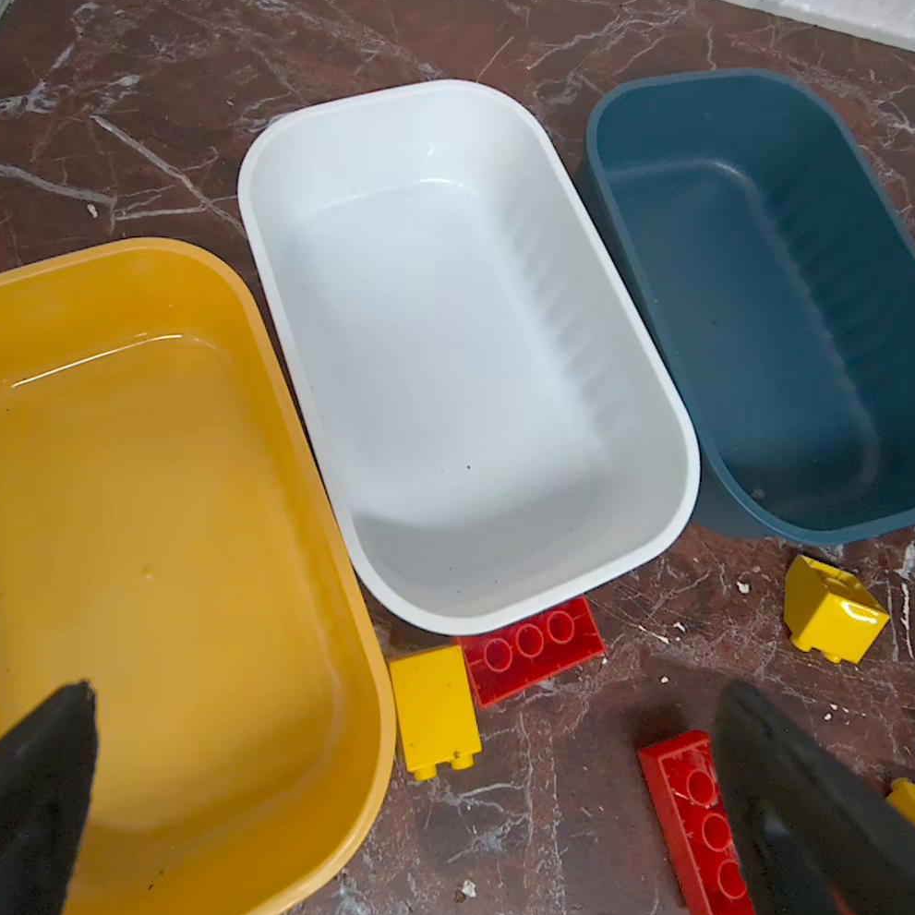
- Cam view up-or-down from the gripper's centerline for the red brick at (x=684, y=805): Down
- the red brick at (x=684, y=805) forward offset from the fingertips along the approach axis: 4.0 in
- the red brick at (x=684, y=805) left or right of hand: Right
